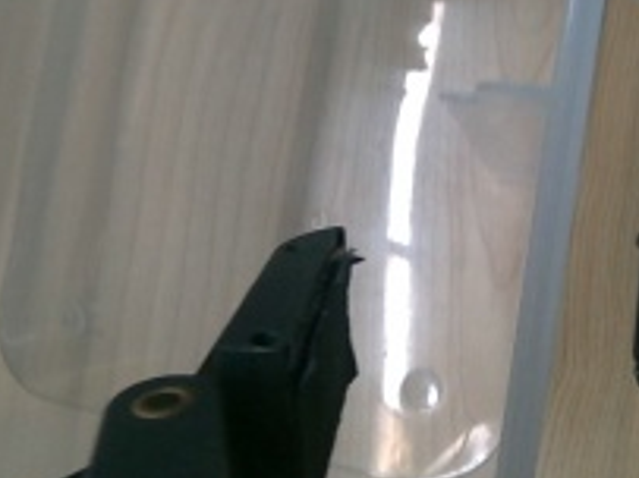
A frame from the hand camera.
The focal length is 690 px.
Prompt: From this vantage point, how far off is point column 39, row 143?
Response: The camera is 10.1 inches from point column 39, row 143.

Prompt: How far away does point column 454, row 234 sit from the point where this was shot?
Response: Close to 8.0 inches.

Prompt: For this image, determine the depth of point column 158, row 199.
Response: The depth is 9.4 inches.

Prompt: How far from the camera would you say point column 391, row 473 is?
Response: Looks like 8.1 inches.

